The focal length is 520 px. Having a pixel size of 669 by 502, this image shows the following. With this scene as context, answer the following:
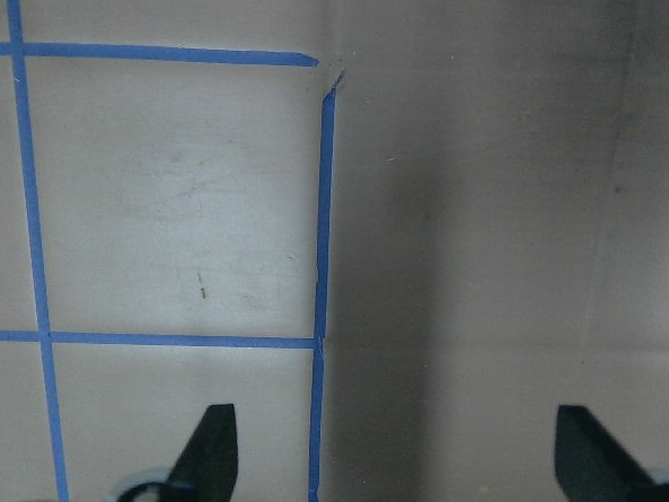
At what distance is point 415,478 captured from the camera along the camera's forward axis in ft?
1.642

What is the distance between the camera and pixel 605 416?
0.487 meters

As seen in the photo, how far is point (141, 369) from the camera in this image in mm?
469

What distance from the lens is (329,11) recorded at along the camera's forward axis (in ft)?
1.315

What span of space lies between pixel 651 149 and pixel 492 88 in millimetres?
144

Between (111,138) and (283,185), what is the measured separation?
0.142 m

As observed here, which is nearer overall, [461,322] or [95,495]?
[461,322]

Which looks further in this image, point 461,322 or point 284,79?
point 461,322

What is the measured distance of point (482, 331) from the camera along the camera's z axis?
465 millimetres

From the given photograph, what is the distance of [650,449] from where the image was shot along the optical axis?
1.629ft

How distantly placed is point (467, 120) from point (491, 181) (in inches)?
2.13

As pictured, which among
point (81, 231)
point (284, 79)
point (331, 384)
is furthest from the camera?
point (331, 384)

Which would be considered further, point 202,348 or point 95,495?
point 95,495

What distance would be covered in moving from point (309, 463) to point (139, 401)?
0.167 metres

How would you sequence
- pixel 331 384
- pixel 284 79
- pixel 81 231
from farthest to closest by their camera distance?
pixel 331 384, pixel 81 231, pixel 284 79

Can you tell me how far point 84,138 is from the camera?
421 millimetres

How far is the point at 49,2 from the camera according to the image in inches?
15.61

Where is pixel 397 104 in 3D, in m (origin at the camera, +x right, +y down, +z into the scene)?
(0.051, -0.117, 0.418)

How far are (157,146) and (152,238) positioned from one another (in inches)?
3.03

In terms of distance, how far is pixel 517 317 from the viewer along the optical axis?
1.516 feet

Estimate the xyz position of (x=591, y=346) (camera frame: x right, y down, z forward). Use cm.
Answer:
(23.3, 8.7, 47.0)

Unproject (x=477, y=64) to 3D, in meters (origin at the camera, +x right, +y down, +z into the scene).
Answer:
(0.113, -0.147, 0.411)

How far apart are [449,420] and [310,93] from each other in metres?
0.318
